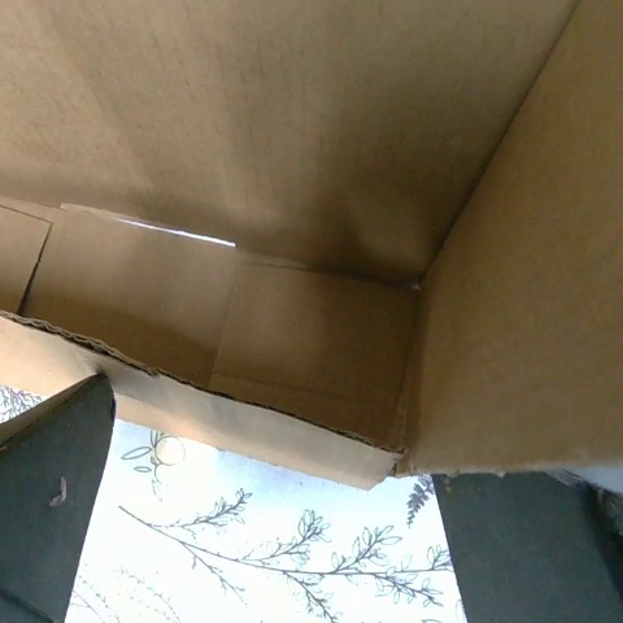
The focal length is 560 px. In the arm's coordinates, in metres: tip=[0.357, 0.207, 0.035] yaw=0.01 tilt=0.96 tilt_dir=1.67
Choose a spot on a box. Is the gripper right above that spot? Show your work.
Box: pixel (279, 171)
Spot straight below the gripper: (274, 384)
Gap right in the picture ~ 0.007 m
Gap up in the picture ~ 0.051 m
Picture right, in the arm's axes = (cos(yaw), sin(yaw)) = (cos(0.01), sin(0.01)) = (1.000, 0.010)
Picture up, in the arm's axes = (-sin(yaw), cos(yaw)) = (-0.010, 1.000)
Move = gap right * picture right + gap up * picture up = 0.007 * (1.000, 0.010) + 0.051 * (-0.010, 1.000) = (0.006, 0.051) m
Goal = tip + move = (0.357, 0.207) + (0.006, 0.051) = (0.363, 0.258) m
Distance to move = sqrt(0.006**2 + 0.051**2) = 0.051 m
Lined up (within 0.02 m)? 0.051 >= 0.02, so no
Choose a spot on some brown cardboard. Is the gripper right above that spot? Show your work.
Brown cardboard: pixel (283, 126)
Spot straight below the gripper: (274, 384)
Gap right in the picture ~ 0.009 m
Gap up in the picture ~ 0.055 m
Picture right, in the arm's axes = (cos(yaw), sin(yaw)) = (cos(0.01), sin(0.01)) = (1.000, 0.010)
Picture up, in the arm's axes = (-sin(yaw), cos(yaw)) = (-0.010, 1.000)
Move = gap right * picture right + gap up * picture up = 0.009 * (1.000, 0.010) + 0.055 * (-0.010, 1.000) = (0.008, 0.055) m
Goal = tip + move = (0.357, 0.207) + (0.008, 0.055) = (0.365, 0.262) m
Distance to move = sqrt(0.008**2 + 0.055**2) = 0.056 m
Lined up (within 0.02 m)? 0.056 >= 0.02, so no
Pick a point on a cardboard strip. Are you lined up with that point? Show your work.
Cardboard strip: pixel (4, 347)
Spot straight below the gripper: (274, 384)
Gap right in the picture ~ -0.066 m
Gap up in the picture ~ 0.011 m
Picture right, in the arm's axes = (cos(yaw), sin(yaw)) = (cos(0.01), sin(0.01)) = (1.000, 0.010)
Picture up, in the arm's axes = (-sin(yaw), cos(yaw)) = (-0.010, 1.000)
Move = gap right * picture right + gap up * picture up = -0.066 * (1.000, 0.010) + 0.011 * (-0.010, 1.000) = (-0.066, 0.010) m
Goal = tip + move = (0.357, 0.207) + (-0.066, 0.010) = (0.291, 0.217) m
Distance to move = sqrt((-0.066)**2 + 0.010**2) = 0.067 m
Lined up (within 0.02 m)? 0.067 >= 0.02, so no
